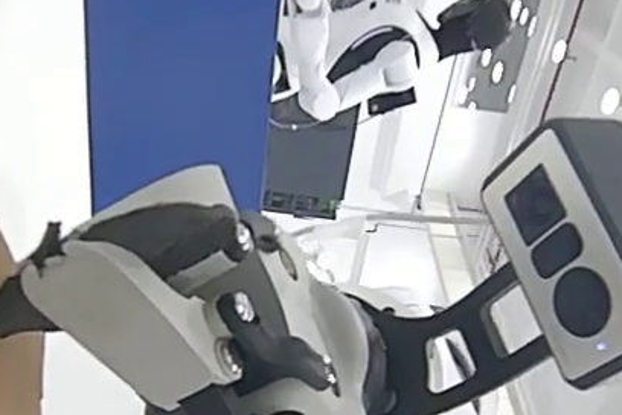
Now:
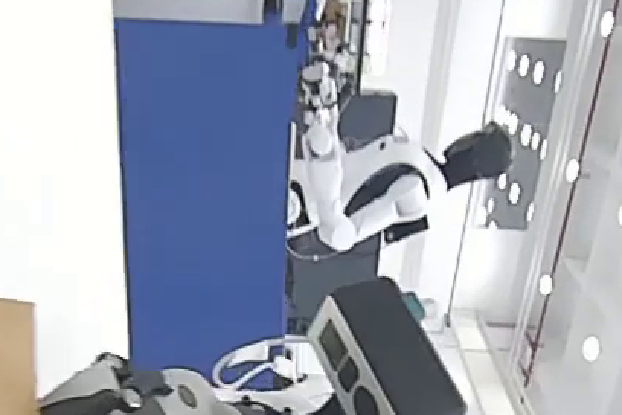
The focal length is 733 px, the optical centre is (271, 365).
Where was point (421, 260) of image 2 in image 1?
[396, 137]
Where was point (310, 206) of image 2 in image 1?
[291, 69]
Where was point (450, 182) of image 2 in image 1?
[442, 51]
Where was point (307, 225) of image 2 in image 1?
[286, 89]
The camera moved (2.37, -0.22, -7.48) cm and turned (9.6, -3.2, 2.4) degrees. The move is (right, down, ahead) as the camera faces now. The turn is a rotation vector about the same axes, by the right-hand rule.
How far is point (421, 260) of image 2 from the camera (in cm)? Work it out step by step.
Same point in image 1: (396, 137)
Lens distortion: small
With the camera's turn undone = (396, 137) rotated by (-9.6, 3.2, -2.4) degrees = (426, 259)
Disparity in x = 426 − 421 = 5 px, too small to triangulate
Depth by eye ≈ 737.2 cm
